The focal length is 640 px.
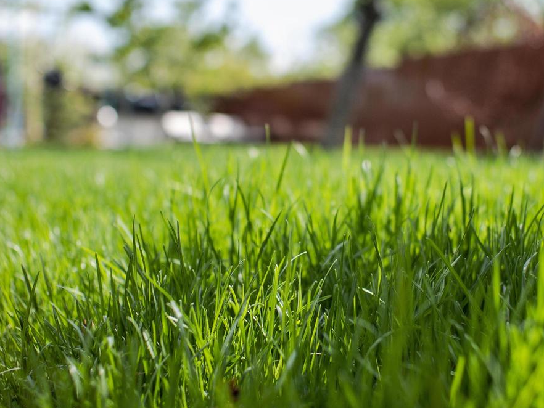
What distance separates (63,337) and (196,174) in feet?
5.62

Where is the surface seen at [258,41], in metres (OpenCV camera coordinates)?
(-0.45, -5.59, 21.73)

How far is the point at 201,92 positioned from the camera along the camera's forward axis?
24823 mm

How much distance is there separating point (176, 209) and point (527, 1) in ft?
65.0

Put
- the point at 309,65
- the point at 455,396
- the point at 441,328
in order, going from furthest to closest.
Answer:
1. the point at 309,65
2. the point at 441,328
3. the point at 455,396

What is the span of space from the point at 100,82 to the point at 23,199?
4283cm

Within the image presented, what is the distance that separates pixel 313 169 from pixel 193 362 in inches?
73.5

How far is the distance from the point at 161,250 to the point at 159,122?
19.3 metres

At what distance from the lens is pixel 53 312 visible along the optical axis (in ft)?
4.86

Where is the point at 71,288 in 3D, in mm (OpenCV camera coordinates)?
(-492, 208, 1606)

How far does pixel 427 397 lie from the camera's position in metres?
1.00

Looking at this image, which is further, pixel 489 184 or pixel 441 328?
pixel 489 184

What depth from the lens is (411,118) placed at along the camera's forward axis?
50.8ft

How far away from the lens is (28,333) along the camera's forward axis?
1452 mm

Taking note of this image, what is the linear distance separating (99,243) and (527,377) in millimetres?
1546

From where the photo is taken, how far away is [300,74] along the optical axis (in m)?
49.2

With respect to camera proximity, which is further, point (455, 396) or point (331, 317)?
point (331, 317)

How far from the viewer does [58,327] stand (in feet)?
4.62

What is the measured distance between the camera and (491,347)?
107 cm

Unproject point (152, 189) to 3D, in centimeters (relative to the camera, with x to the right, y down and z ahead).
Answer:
(-63, -8, 339)

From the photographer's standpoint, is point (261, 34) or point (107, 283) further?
point (261, 34)

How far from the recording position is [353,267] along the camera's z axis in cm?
159

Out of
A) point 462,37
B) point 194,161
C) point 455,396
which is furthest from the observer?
point 462,37
